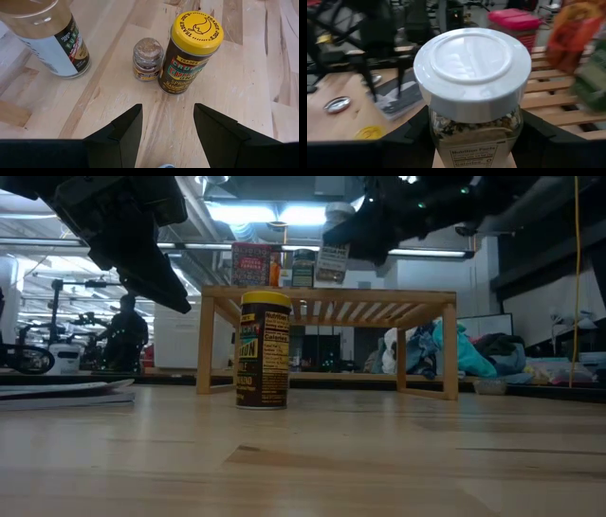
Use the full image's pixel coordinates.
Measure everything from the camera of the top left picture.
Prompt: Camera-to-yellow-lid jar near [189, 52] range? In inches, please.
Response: Around 5.5 in

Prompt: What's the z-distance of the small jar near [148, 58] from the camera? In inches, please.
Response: Around 7.4 in

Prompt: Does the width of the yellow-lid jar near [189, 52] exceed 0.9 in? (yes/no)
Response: Yes

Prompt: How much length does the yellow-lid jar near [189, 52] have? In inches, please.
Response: Around 4.5 in

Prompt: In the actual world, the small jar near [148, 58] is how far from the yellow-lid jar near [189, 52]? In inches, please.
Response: Around 2.4 in

